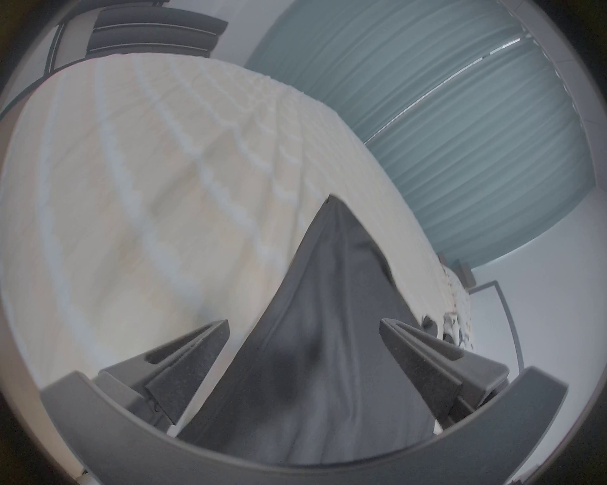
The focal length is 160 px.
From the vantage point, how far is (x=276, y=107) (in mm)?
311

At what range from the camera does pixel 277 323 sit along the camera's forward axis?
0.123 m

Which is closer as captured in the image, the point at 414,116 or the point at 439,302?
the point at 439,302

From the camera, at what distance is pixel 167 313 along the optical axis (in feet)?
0.273

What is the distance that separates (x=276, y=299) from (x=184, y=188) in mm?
128

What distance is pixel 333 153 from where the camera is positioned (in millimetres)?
426

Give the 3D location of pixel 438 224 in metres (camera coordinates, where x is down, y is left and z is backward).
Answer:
(-0.176, -1.309, -1.291)

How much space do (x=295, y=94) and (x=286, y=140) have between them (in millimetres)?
488

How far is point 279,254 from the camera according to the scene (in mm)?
162

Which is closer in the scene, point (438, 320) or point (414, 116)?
point (438, 320)

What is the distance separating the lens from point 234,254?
13.3cm

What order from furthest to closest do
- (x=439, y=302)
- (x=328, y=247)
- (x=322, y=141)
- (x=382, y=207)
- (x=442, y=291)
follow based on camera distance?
(x=442, y=291)
(x=439, y=302)
(x=382, y=207)
(x=322, y=141)
(x=328, y=247)

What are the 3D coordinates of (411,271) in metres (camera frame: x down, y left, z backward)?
(0.087, -0.323, -0.431)

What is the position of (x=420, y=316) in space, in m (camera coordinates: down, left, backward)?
(0.194, -0.309, -0.350)

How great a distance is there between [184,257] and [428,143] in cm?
165.0

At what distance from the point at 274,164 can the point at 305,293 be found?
0.177 meters

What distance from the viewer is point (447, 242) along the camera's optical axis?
1.338 meters

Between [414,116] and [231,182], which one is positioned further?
[414,116]

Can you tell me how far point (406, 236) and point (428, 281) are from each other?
215 millimetres

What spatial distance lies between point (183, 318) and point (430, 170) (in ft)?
5.516

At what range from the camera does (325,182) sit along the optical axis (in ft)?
0.986

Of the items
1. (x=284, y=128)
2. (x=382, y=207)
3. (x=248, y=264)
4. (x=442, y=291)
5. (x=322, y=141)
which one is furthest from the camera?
(x=442, y=291)

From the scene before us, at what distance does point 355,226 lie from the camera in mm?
271
